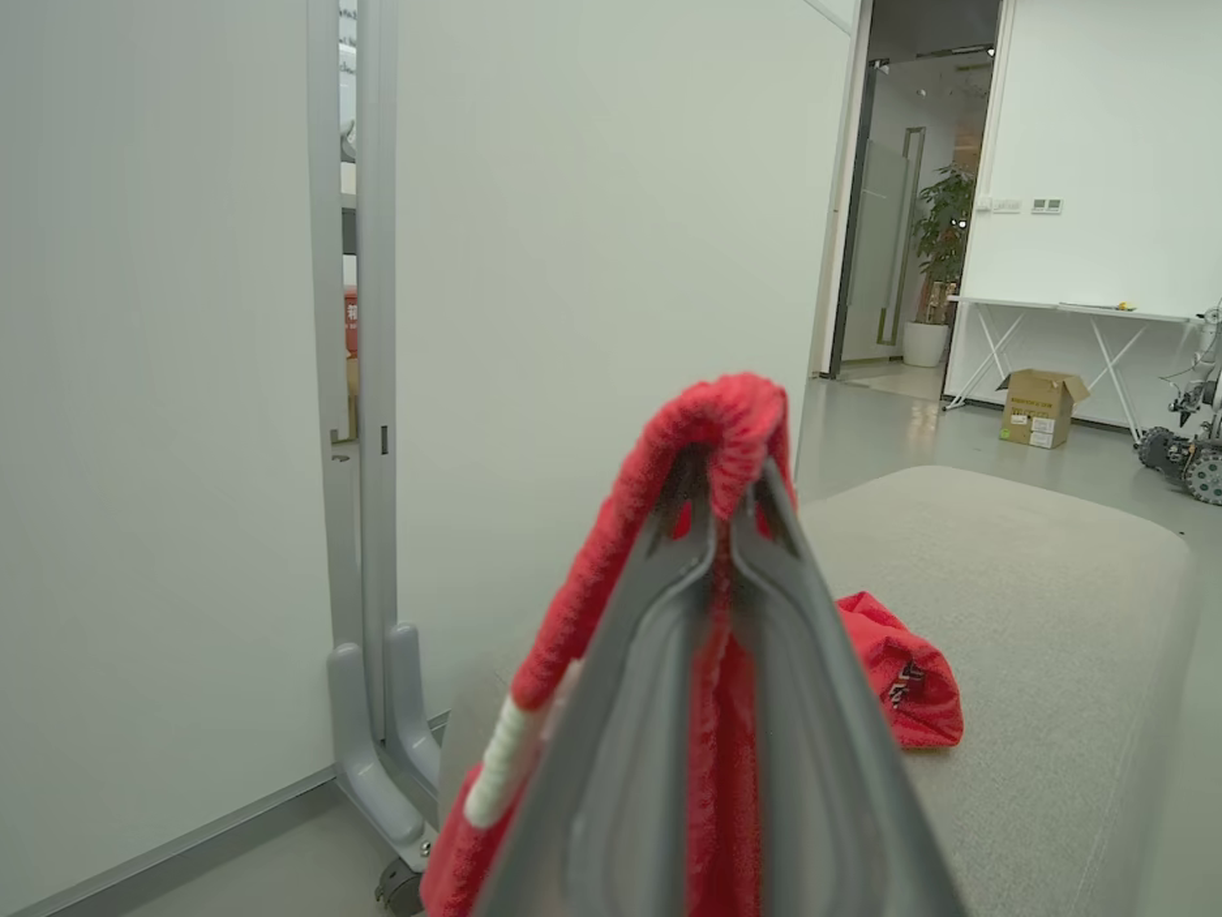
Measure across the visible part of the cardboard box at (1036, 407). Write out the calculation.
Real span ≈ 32.6 cm
Endpoints: (1006, 402), (1072, 413)
Span in the image = √((1072 - 1006)² + (413 - 402)²) = 67 px
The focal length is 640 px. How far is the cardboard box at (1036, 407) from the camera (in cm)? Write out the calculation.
Depth = focal length · real span / span in the image = 640 · 32.6 / 67 = 311.4 cm
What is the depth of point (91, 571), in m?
0.55
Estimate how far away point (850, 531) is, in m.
0.89
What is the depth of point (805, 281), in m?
1.38
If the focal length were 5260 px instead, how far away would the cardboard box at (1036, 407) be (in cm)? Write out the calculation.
Depth = focal length · real span / span in the image = 5260 · 32.6 / 67 = 2559.3 cm
